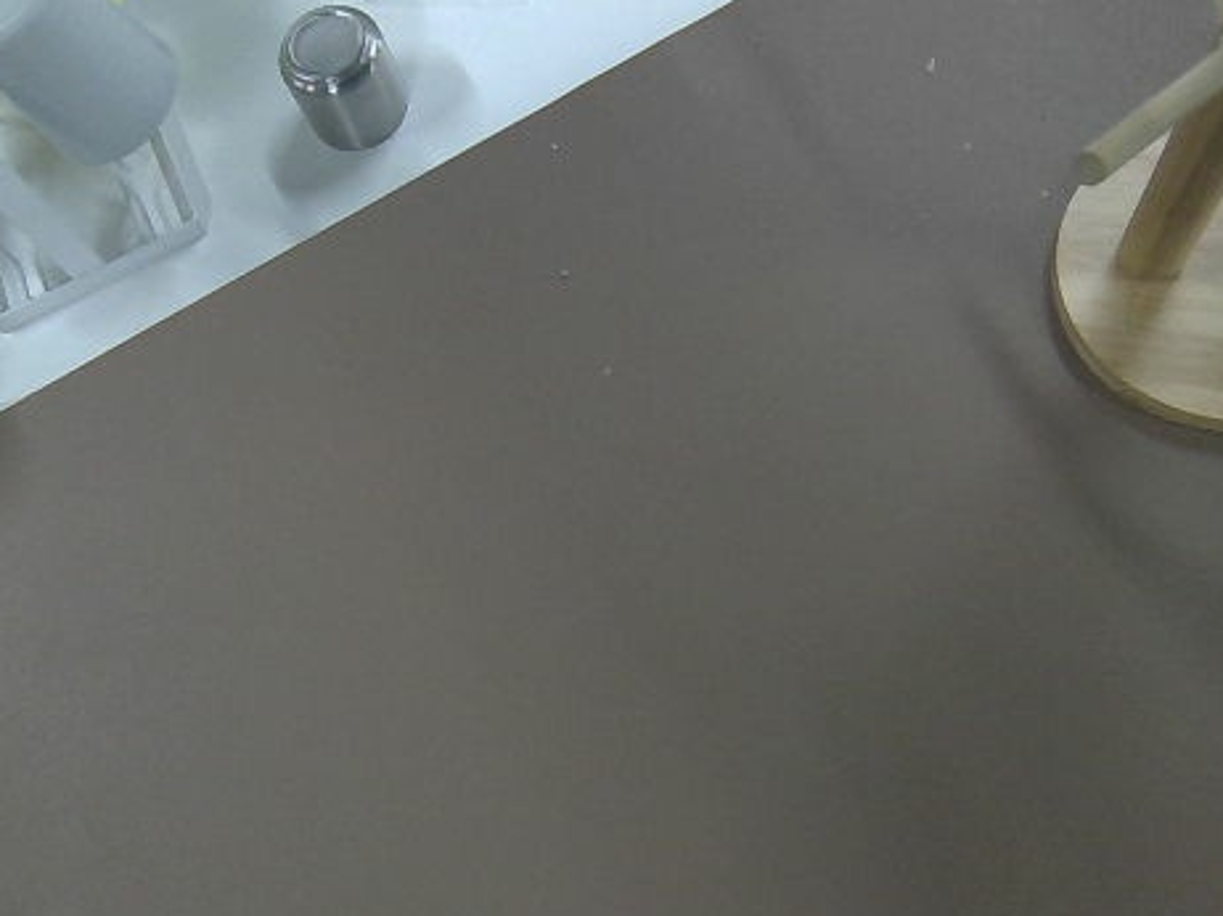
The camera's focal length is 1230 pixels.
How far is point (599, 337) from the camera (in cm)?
50.7
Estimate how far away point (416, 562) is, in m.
0.492
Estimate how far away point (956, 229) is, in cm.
49.3
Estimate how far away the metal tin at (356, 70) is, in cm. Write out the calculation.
Real size ≈ 5.3 cm
Edge pixels: (297, 100), (389, 54)
Apparent size = √((389 - 297)² + (100 - 54)²) = 103 px
Depth = focal length · real size / apparent size = 1230 · 5.3 / 103 = 63.3 cm
